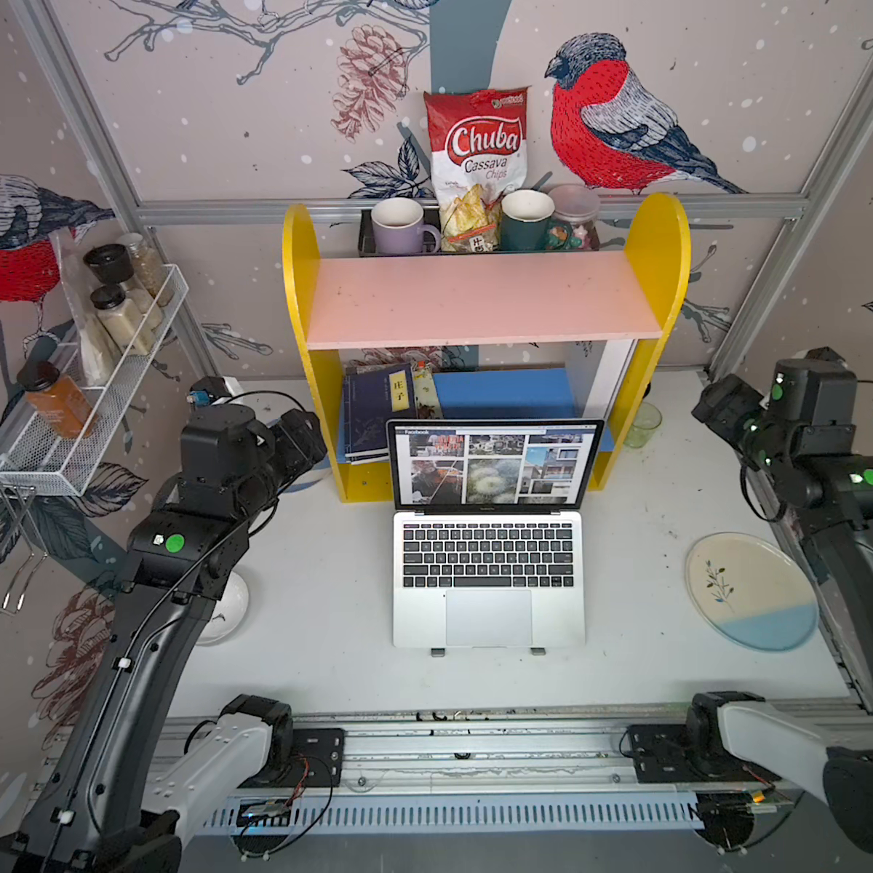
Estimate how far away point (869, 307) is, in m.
0.833
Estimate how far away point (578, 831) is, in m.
0.699
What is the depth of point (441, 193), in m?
0.836
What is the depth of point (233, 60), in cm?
78.9
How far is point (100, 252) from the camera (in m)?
0.804
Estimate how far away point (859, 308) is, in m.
0.851
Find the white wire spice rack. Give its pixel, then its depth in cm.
(51, 449), 71.1 cm
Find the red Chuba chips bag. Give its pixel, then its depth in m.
(476, 137), 0.794 m
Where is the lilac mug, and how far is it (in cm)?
(399, 228), 82.4 cm
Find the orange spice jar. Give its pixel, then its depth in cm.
(53, 396), 66.3 cm
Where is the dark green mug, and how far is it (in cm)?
(524, 220), 80.9 cm
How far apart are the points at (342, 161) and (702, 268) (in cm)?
75.1
